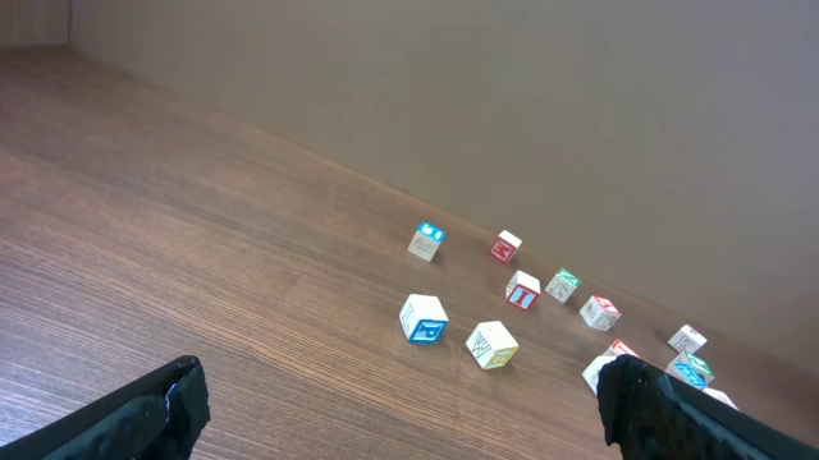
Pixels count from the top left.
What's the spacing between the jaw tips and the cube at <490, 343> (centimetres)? About 29 cm
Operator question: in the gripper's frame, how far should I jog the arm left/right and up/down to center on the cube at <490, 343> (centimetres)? 7 cm right and 18 cm down
